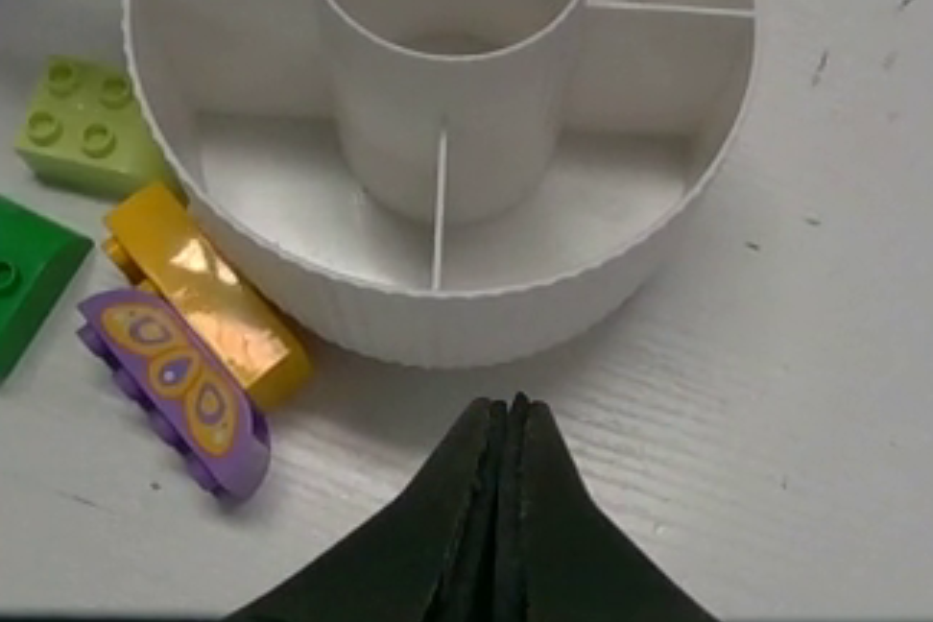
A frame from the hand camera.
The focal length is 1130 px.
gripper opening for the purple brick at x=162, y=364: 0.024 meters.
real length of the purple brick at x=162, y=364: 0.064 meters.
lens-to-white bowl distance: 0.292 meters.
